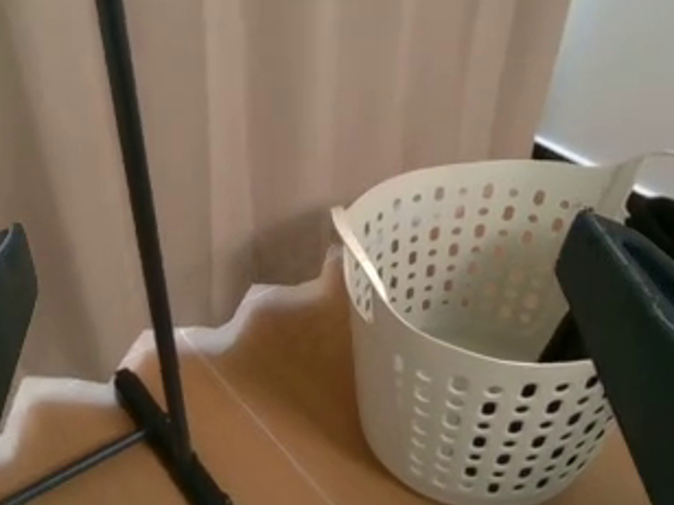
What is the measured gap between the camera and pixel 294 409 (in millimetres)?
1075

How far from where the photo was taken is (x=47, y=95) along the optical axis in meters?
0.80

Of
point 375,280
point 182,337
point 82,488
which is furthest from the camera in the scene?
point 182,337

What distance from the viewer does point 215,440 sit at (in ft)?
3.35

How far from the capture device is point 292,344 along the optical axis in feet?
3.91

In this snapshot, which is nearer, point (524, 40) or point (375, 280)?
point (375, 280)

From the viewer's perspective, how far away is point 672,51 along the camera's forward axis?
1261 millimetres

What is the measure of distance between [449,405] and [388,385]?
83mm

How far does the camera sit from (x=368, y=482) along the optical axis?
977 millimetres

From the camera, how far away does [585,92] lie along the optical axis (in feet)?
4.63

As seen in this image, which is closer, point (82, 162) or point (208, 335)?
point (82, 162)

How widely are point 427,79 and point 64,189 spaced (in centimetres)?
65.3

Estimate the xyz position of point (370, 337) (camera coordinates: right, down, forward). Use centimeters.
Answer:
(3.5, 9.9, 83.9)

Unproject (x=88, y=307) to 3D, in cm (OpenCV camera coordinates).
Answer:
(-35.8, 7.8, 98.4)

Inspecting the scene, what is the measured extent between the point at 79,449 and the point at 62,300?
8.83 inches

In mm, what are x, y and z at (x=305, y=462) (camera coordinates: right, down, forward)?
(-48, 296, 997)

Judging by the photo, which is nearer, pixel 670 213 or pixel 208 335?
pixel 670 213

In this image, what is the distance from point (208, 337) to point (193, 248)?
19.7 cm

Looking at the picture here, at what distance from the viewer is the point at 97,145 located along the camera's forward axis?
888 mm

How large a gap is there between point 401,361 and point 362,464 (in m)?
0.27

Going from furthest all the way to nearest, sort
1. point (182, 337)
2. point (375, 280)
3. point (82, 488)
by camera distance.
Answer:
point (182, 337) → point (82, 488) → point (375, 280)

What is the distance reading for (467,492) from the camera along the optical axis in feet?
3.00

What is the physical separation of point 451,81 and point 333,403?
1.964 ft
